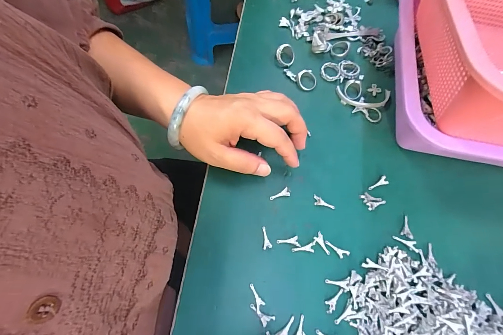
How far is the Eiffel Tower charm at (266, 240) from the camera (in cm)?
25.3
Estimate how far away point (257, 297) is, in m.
0.232
